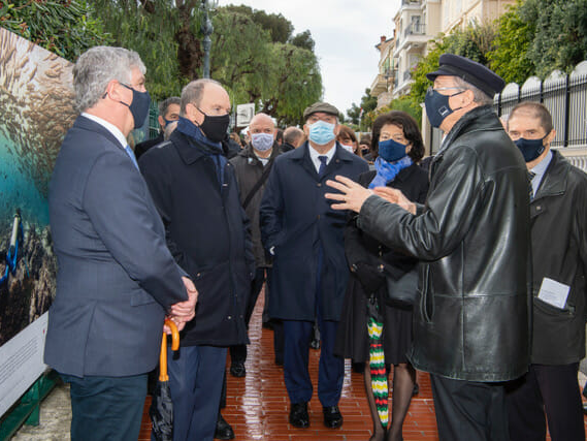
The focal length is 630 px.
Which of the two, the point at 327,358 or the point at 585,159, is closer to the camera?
the point at 327,358

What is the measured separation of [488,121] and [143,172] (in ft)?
6.27

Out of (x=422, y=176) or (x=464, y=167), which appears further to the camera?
(x=422, y=176)

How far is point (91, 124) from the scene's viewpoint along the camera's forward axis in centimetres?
259

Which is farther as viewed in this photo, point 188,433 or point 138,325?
point 188,433

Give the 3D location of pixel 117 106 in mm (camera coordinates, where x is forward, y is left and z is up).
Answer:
(2705, 756, 487)

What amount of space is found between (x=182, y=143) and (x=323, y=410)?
232cm

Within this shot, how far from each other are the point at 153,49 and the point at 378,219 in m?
11.5

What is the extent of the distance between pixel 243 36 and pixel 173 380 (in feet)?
77.7

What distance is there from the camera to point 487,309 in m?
2.66

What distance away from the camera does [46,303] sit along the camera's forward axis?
13.0 feet

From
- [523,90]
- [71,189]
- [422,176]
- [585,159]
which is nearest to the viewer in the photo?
[71,189]

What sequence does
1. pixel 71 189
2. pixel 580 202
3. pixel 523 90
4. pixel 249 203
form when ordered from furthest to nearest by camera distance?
pixel 523 90 → pixel 249 203 → pixel 580 202 → pixel 71 189

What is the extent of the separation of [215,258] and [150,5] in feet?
36.9

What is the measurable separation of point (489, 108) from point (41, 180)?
2627mm

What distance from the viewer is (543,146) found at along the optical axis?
379 cm

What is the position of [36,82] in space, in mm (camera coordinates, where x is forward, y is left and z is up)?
(3754, 1528, 822)

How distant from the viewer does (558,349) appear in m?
3.47

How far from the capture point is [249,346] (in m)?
6.77

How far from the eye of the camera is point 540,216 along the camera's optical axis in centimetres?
356

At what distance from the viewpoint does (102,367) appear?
2510mm

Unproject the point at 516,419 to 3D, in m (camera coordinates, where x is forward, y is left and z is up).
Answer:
(3.78, -1.34, -1.20)

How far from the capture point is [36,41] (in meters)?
4.31
